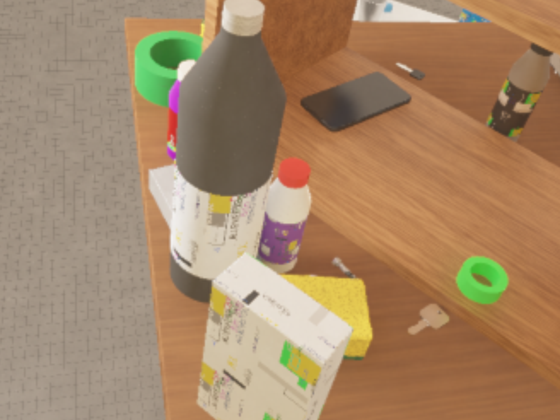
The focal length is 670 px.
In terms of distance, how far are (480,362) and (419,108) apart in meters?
0.39

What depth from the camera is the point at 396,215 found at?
782mm

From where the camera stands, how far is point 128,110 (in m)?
2.14

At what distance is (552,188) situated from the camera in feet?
2.82

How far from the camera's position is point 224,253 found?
625 mm

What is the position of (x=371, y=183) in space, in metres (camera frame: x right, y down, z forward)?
(0.111, -0.033, 0.815)

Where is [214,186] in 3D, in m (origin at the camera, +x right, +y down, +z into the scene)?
(-0.055, -0.020, 0.562)

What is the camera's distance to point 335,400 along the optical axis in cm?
62.7

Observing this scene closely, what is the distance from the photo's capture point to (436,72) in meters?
1.04

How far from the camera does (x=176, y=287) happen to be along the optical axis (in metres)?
0.69

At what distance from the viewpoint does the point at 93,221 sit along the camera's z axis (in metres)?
1.80

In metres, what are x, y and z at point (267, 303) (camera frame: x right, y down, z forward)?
(-0.009, 0.065, 0.470)

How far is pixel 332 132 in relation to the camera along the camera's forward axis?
87.2 centimetres
